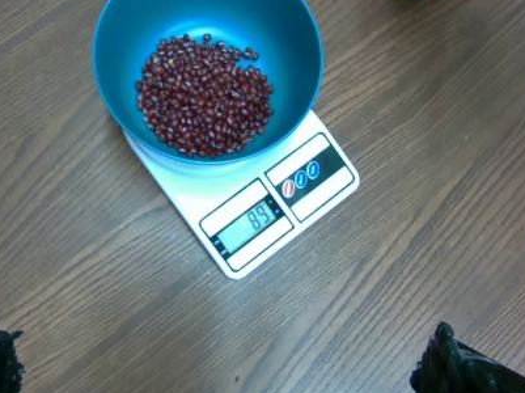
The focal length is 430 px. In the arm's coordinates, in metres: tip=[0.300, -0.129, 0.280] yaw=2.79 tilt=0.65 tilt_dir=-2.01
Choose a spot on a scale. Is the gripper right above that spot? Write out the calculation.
Scale: pixel (249, 202)
Going straight down, the gripper lands at: (204, 304)
Gap right in the image: about 0.038 m
Gap up in the image: about 0.088 m
Image right, in the arm's axes = (cos(yaw), sin(yaw)) = (cos(2.79), sin(2.79)) = (-0.939, 0.344)
Image up, in the arm's axes = (-sin(yaw), cos(yaw)) = (-0.344, -0.939)
Move = gap right * image right + gap up * image up = 0.038 * (-0.939, 0.344) + 0.088 * (-0.344, -0.939) = (-0.066, -0.070) m
Target = tip + move = (0.300, -0.129) + (-0.066, -0.070) = (0.234, -0.199) m
Distance to move = sqrt((-0.066)^2 + (-0.070)^2) = 0.096 m
Lined up (within 0.02 m)? 0.096 >= 0.02, so no
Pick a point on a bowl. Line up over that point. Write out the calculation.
Bowl: pixel (241, 5)
Going straight down, the gripper lands at: (204, 304)
Gap right in the image: about 0.026 m
Gap up in the image: about 0.248 m
Image right, in the arm's axes = (cos(yaw), sin(yaw)) = (cos(2.79), sin(2.79)) = (-0.939, 0.344)
Image up, in the arm's axes = (-sin(yaw), cos(yaw)) = (-0.344, -0.939)
Move = gap right * image right + gap up * image up = 0.026 * (-0.939, 0.344) + 0.248 * (-0.344, -0.939) = (-0.110, -0.224) m
Target = tip + move = (0.300, -0.129) + (-0.110, -0.224) = (0.190, -0.353) m
Distance to move = sqrt((-0.110)^2 + (-0.224)^2) = 0.250 m
Lined up already (within 0.02 m)? 0.250 >= 0.02, so no
